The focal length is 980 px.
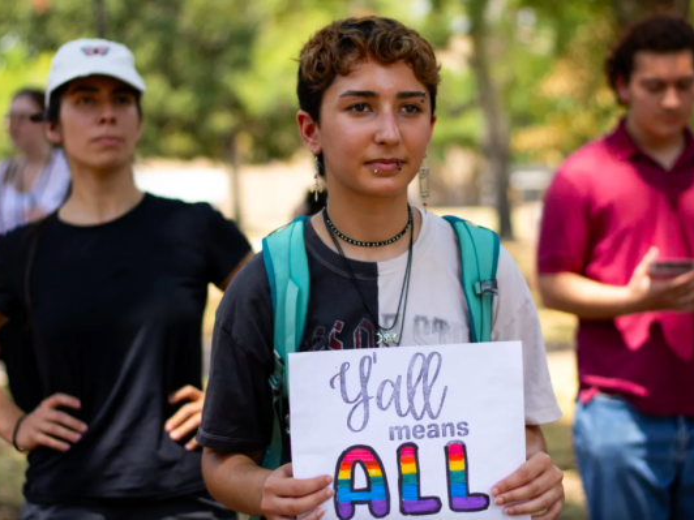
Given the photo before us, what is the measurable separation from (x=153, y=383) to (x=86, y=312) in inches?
12.1

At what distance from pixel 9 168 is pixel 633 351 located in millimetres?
4401

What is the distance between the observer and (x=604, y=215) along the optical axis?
3744mm

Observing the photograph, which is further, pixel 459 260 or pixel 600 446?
pixel 600 446

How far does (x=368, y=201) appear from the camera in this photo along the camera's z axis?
2371 mm

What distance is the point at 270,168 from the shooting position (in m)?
53.9

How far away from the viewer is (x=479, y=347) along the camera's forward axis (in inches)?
86.5

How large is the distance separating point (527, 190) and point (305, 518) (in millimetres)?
71897

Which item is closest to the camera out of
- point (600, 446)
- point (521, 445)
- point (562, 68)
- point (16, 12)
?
point (521, 445)

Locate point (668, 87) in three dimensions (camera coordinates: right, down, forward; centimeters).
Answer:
(124, -66, 375)

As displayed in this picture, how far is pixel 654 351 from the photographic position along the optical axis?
11.9 feet

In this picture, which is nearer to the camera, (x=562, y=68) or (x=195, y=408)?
(x=195, y=408)

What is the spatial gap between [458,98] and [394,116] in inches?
1637

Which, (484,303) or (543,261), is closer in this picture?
(484,303)

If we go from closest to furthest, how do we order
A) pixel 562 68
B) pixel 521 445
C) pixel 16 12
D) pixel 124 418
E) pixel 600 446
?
pixel 521 445
pixel 124 418
pixel 600 446
pixel 562 68
pixel 16 12

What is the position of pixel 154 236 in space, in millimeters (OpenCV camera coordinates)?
(-635, -78, 3245)

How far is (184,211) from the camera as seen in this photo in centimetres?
332

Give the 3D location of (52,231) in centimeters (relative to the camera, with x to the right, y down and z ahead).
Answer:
(-97, -9, 325)

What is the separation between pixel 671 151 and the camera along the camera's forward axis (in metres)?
3.86

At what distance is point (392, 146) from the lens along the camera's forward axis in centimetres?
225

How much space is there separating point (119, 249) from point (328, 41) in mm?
1244

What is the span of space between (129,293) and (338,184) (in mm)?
1044

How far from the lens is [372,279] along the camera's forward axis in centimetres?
232
